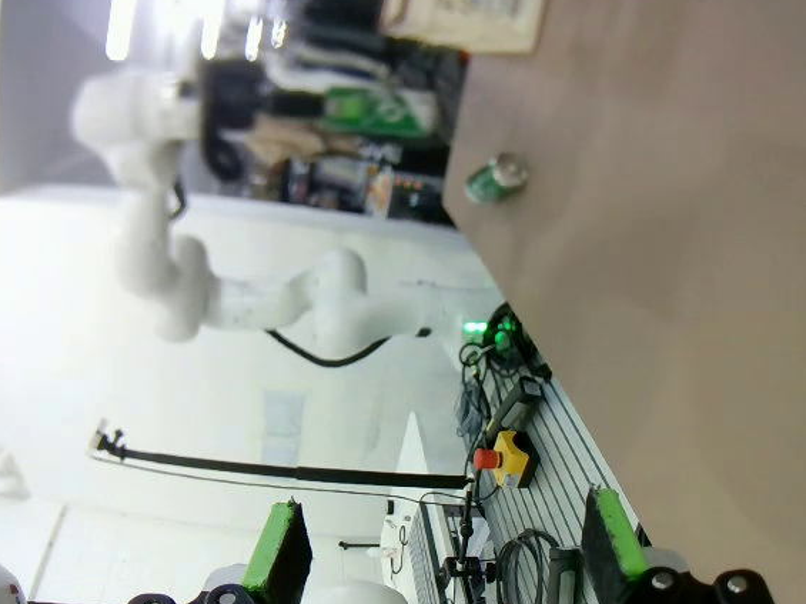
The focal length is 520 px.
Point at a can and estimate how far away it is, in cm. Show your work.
Pixel: (501, 177)
Endpoints: (486, 165), (509, 195)
Span in the image = √((509 − 486)² + (195 − 165)²) = 38 px
Actual span ≈ 5.4 cm
Distance from the camera = focal length × actual span / span in the image = 520 × 5.4 / 38 = 73.9 cm
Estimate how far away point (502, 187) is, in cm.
71.1
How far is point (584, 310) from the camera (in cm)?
50.6
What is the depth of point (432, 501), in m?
1.253
